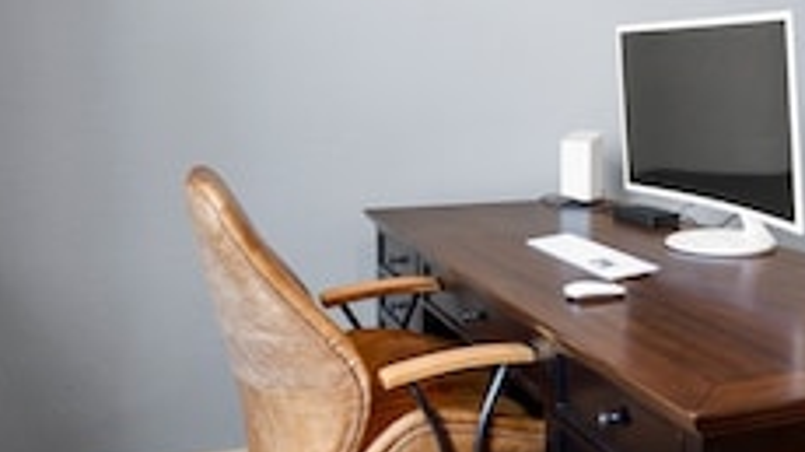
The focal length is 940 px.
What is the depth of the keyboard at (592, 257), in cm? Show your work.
Edge pixels: (536, 237), (644, 277)
Physical span ≈ 23.7 cm
Span in pixels = √((644 - 536)² + (277 - 237)²) = 115 px
Depth = focal length × physical span / span in pixels = 940 × 23.7 / 115 = 193.7 cm
